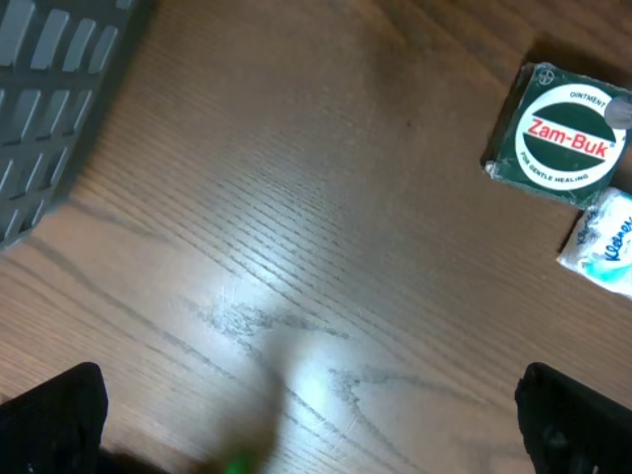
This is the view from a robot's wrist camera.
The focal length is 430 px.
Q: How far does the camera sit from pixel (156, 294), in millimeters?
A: 313
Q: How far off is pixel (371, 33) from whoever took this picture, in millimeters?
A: 252
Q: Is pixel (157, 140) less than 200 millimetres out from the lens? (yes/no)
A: no
